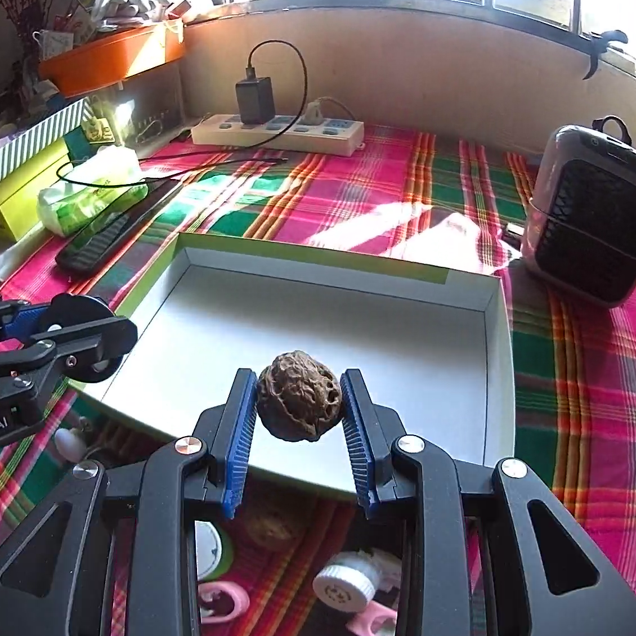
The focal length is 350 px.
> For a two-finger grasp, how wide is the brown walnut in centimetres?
2.8 centimeters
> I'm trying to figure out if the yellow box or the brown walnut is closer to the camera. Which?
The brown walnut
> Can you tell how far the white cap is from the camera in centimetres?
10.2 centimeters
